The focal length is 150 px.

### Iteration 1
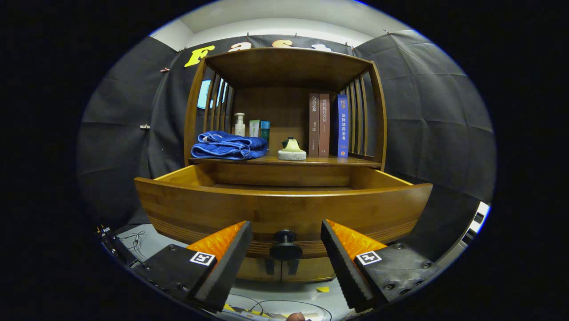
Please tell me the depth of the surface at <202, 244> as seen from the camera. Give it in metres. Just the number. 0.083

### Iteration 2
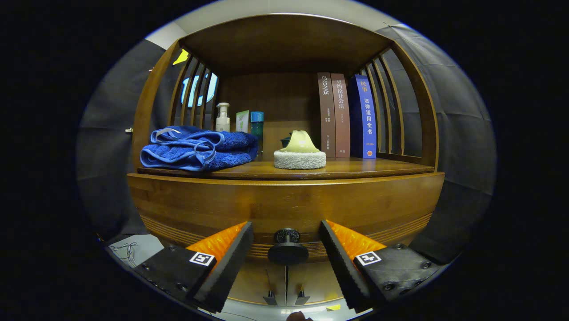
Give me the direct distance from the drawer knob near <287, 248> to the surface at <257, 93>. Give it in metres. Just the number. 0.547
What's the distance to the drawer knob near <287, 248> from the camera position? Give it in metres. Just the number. 0.103
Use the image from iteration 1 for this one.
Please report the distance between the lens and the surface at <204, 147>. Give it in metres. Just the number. 0.326
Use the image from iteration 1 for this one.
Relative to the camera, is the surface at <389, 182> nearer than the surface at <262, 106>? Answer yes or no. Yes.
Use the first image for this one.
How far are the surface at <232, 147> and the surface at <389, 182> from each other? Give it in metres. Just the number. 0.377
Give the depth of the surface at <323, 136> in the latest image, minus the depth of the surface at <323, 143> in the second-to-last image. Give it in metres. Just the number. -0.176
